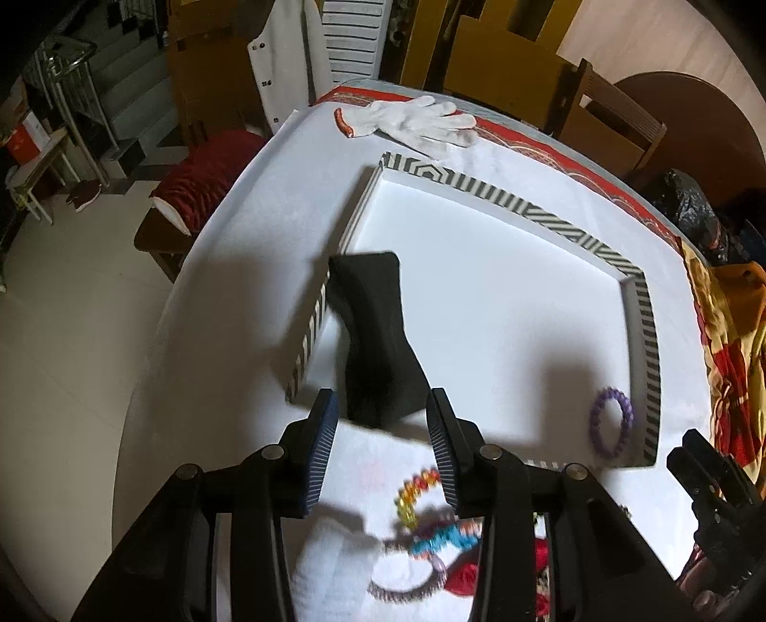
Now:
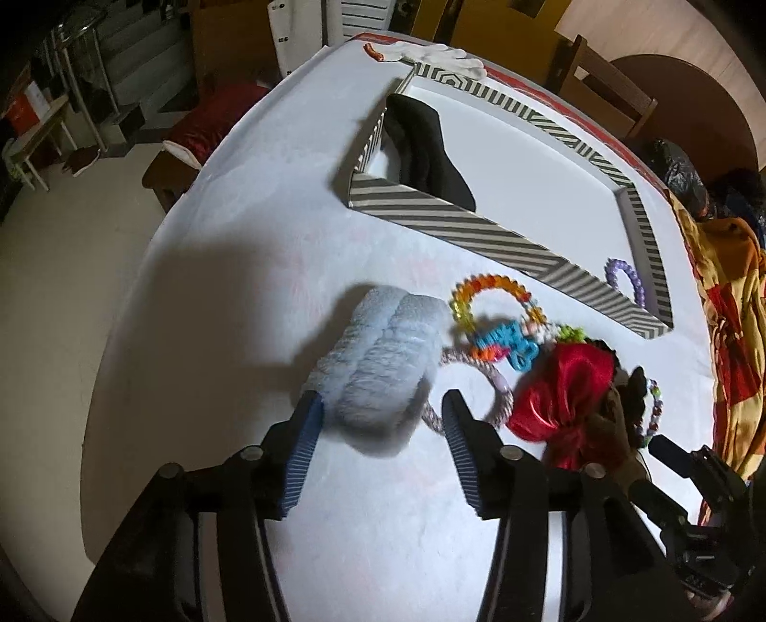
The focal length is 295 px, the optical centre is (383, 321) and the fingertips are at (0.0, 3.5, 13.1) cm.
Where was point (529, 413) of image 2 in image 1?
[461, 584]
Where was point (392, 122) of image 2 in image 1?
[338, 300]
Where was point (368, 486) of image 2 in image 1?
out of view
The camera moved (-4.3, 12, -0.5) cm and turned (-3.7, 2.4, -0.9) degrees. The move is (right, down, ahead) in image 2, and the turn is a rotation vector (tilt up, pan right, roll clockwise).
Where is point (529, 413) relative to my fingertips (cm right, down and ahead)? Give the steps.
In image 1: (461, 584)
Lens distortion: too large to triangulate
Depth by eye ≈ 15.8 cm
Right of the camera ≈ 8.9 cm
Down from the camera ≈ 5.6 cm
From the fingertips = (right, down, depth) - fingertips = (8.9, 5.6, 15.8) - (0.0, 3.5, 13.1) = (8.9, 2.1, 2.7) cm
Would the fingertips close on that exact spot? no
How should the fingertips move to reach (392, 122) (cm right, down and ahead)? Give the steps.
In image 1: (338, 300)
Lens distortion: too large to triangulate
Depth by eye ≈ 18.1 cm
Right of the camera ≈ 0.7 cm
Down from the camera ≈ -14.6 cm
From the fingertips = (right, down, depth) - fingertips = (0.7, -14.6, 18.1) - (0.0, 3.5, 13.1) = (0.7, -18.1, 5.0) cm
Would the fingertips close on that exact spot? no
